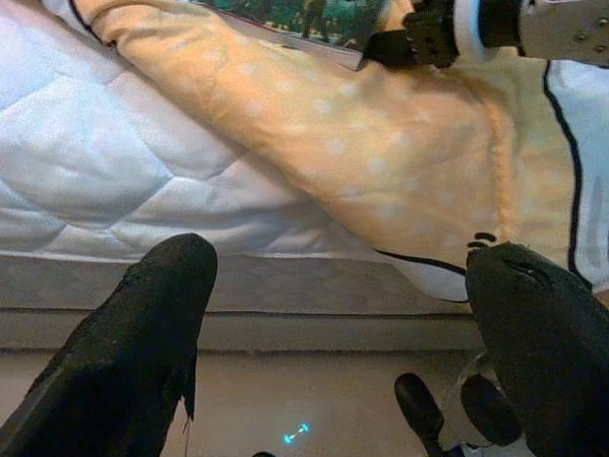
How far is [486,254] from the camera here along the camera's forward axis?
95 mm

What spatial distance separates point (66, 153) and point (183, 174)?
84 mm

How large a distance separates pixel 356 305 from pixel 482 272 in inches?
16.02

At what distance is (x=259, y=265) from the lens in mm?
383

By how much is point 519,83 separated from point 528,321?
0.262 meters

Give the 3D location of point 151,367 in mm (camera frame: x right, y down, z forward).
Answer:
(-25, 23, 66)

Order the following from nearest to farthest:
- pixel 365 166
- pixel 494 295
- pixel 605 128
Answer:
pixel 494 295 → pixel 365 166 → pixel 605 128

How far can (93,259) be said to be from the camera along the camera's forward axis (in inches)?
13.86

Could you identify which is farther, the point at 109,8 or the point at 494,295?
the point at 109,8

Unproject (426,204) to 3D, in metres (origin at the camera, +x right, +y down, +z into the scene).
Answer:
(0.080, -0.016, 0.263)

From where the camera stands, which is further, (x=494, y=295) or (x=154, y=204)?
(x=154, y=204)

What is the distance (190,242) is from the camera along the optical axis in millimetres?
92

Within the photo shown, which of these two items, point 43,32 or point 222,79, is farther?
point 43,32

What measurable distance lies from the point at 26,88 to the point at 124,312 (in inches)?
11.84

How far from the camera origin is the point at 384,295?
45.8 cm

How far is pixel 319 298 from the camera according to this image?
1.547 ft

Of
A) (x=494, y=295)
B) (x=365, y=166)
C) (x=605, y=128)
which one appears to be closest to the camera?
(x=494, y=295)

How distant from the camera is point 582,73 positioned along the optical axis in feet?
0.955

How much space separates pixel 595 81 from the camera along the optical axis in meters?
0.291

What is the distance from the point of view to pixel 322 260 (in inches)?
14.52

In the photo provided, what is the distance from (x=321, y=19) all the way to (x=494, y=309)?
0.278 meters

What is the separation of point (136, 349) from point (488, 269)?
0.074m

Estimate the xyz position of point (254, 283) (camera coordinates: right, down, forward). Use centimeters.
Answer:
(-5.3, 5.8, 42.7)
